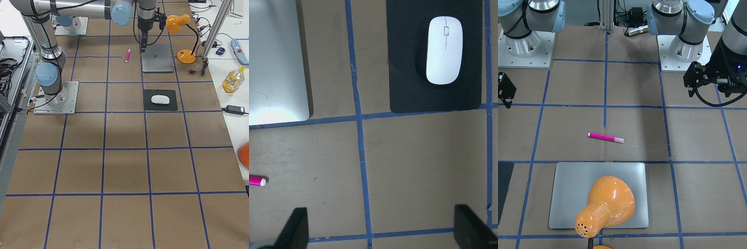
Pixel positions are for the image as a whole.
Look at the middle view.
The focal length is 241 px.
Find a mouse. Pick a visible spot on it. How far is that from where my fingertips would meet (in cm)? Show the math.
Where the fingertips would meet: pixel (379, 211), depth ≈ 16.0 cm
Mouse: pixel (444, 49), depth ≈ 40.1 cm
Forward = object depth - fingertip depth = 40.1 - 16.0 = 24.1 cm
Right of the fingertips ≈ 12.6 cm
Down from the fingertips ≈ -18.3 cm
Total distance = sqrt(forward^2 + right^2 + down^2) = sqrt(24.1^2 + 12.6^2 + (-18.3)^2) = 32.8 cm
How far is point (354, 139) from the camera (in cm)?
45.2
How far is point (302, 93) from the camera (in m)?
0.432
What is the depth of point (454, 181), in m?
0.463
